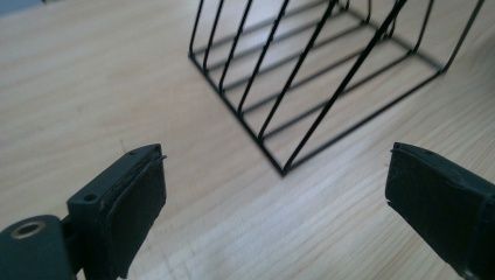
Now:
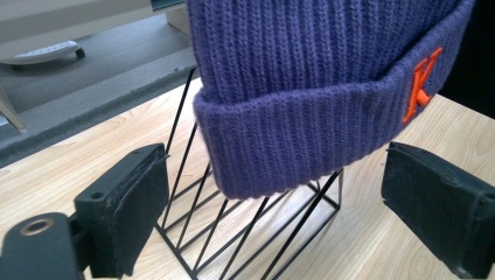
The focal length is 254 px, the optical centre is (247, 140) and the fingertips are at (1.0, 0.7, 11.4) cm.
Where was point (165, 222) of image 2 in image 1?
[206, 63]
